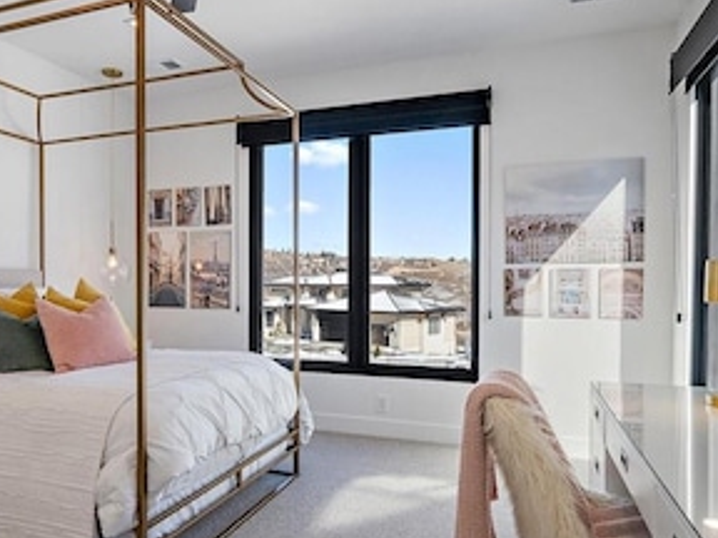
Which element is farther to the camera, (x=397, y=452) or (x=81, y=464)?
(x=397, y=452)

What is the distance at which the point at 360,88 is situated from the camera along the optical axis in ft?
14.9

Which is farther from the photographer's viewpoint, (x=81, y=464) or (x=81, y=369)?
(x=81, y=369)

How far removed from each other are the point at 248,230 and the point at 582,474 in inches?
118

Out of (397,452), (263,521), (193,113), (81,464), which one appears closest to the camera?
(81,464)

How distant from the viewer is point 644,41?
3989mm

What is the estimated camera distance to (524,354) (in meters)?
4.17

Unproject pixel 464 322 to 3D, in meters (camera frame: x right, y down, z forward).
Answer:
(0.75, 0.40, 4.42)

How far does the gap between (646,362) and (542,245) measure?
3.27ft

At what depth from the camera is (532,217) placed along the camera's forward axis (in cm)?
418

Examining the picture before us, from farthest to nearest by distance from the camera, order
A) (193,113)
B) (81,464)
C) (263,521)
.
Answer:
(193,113), (263,521), (81,464)

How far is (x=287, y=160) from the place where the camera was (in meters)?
4.77

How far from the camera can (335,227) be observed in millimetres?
4668

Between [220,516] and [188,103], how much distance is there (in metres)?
3.47

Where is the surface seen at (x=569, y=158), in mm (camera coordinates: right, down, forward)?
(1384, -736, 4106)

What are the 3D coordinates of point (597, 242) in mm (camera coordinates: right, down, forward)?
(1548, -165, 4052)

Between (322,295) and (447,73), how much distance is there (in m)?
1.91

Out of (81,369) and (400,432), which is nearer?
(81,369)

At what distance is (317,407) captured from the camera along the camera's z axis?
180 inches

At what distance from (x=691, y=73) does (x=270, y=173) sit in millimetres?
2932

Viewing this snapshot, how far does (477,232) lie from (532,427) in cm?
301

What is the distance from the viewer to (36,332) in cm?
294

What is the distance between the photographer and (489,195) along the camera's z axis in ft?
14.0
